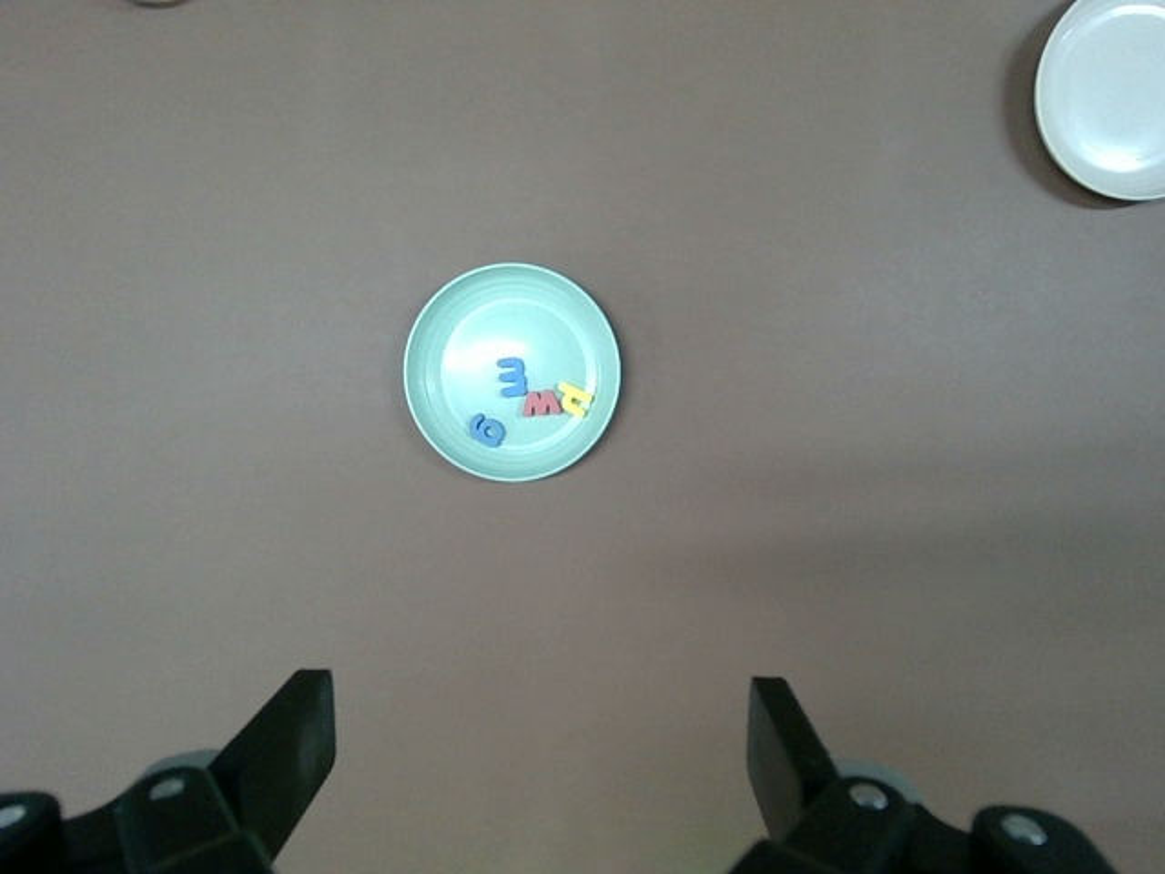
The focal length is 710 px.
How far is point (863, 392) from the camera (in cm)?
67.0
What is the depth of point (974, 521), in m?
0.679
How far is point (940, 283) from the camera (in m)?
0.661
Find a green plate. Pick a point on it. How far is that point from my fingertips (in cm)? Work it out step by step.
Where the fingertips would meet: at (543, 711), depth: about 16.4 cm
Green plate: at (506, 326), depth: about 66.4 cm
Forward = object depth - fingertip depth = 66.4 - 16.4 = 50.0 cm
Right of the fingertips: about -6.6 cm
Down from the fingertips: about -17.3 cm
Total distance = sqrt(forward^2 + right^2 + down^2) = sqrt(50.0^2 + (-6.6)^2 + (-17.3)^2) = 53.3 cm
